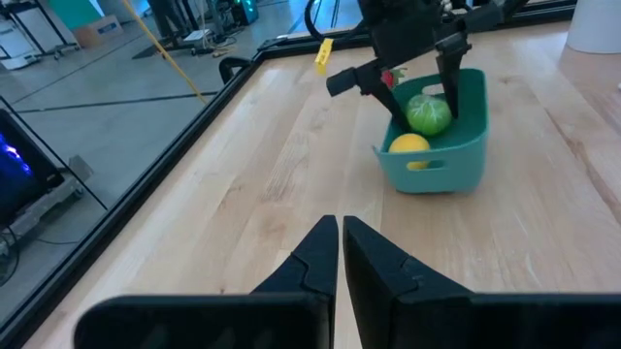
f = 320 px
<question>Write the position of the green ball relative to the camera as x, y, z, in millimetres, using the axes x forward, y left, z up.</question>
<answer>[344, -127, 72]</answer>
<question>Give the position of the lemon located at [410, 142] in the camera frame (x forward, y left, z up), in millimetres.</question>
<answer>[322, -101, 36]</answer>
